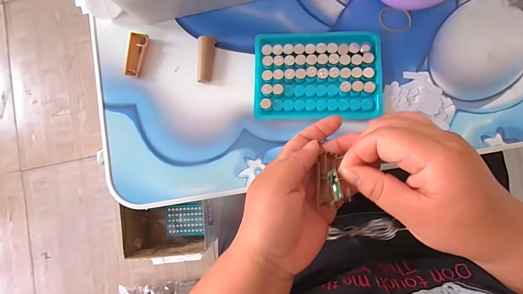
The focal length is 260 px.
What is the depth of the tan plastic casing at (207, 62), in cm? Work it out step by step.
Opposite edges: (207, 35), (205, 83)
Physical span ≈ 5.3 cm
Span in pixels = sqrt((207 - 205)^2 + (83 - 35)^2) = 48 px
Depth = focal length * physical span / span in pixels = 260 * 5.3 / 48 = 28.7 cm
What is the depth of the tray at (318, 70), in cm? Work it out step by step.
Opposite edges: (255, 75), (382, 75)
Physical span ≈ 13.6 cm
Span in pixels = 382 - 255 = 127 px
Depth = focal length * physical span / span in pixels = 260 * 13.6 / 127 = 27.8 cm
